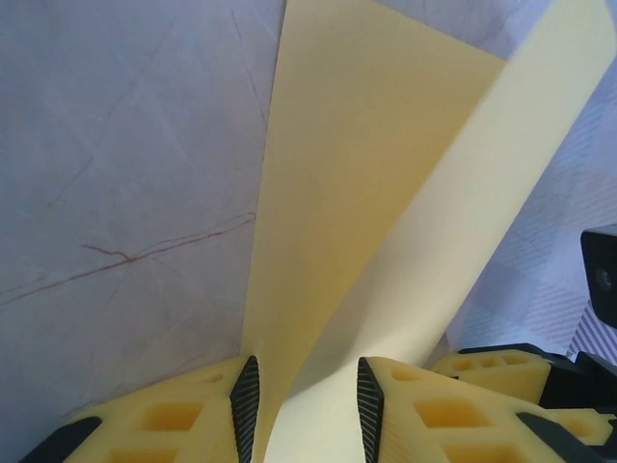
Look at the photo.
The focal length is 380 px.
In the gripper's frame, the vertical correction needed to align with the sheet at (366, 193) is 3.9 centimetres up.
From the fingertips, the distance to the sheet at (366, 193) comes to 4.8 centimetres.
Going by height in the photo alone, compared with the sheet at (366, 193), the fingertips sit lower.
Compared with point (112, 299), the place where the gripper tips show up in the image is lower.
